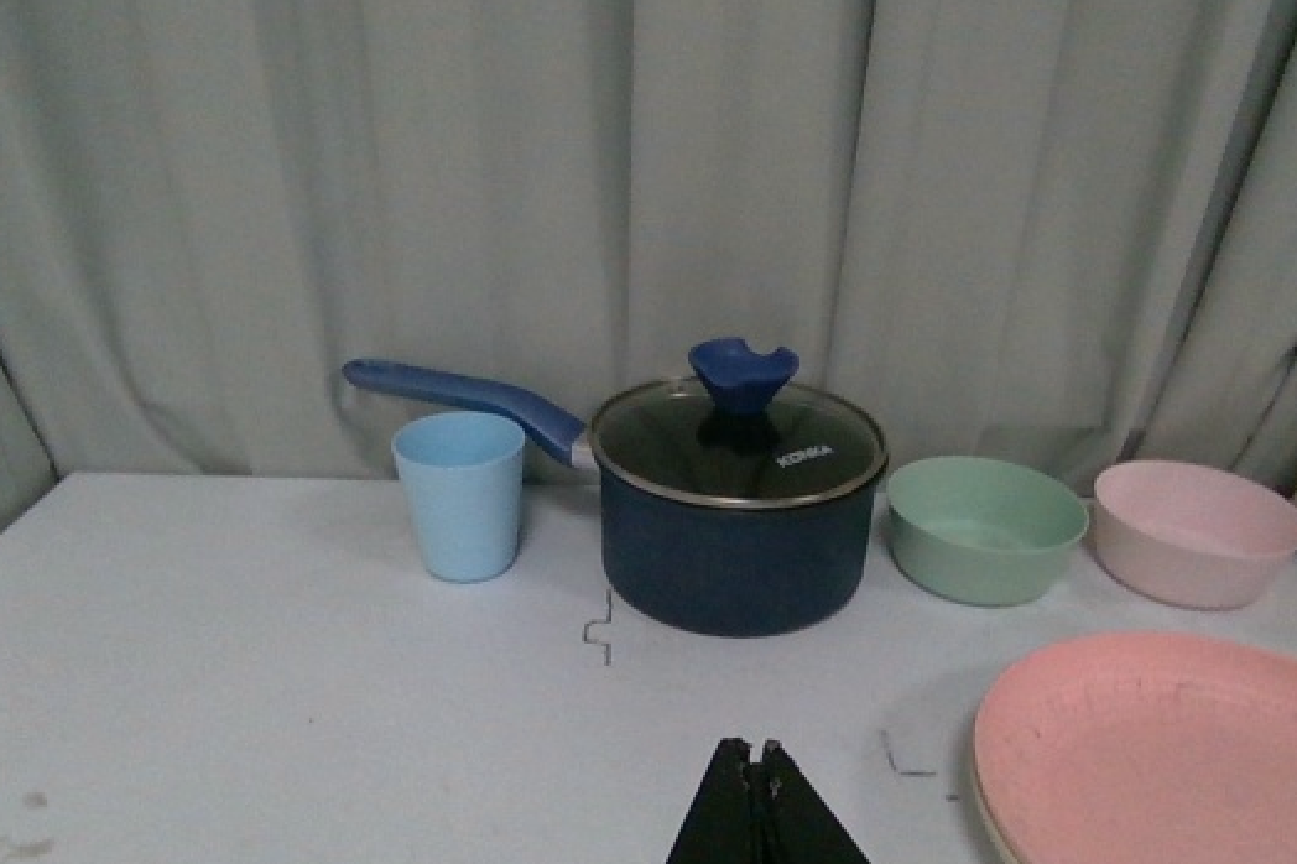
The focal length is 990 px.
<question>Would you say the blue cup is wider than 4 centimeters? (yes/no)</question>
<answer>Yes.</answer>
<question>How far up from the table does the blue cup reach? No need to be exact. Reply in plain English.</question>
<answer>Its top is 8 centimeters up.</answer>
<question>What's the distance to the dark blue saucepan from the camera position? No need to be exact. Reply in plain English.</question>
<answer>Close to 53 centimeters.</answer>
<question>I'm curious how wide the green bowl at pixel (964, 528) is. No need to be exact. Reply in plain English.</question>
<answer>Somewhere near 11 centimeters.</answer>
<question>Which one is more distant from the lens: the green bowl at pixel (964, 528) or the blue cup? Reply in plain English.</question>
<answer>The farther one is the green bowl.</answer>
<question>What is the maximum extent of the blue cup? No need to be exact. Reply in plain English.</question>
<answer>Somewhere around 10 centimeters.</answer>
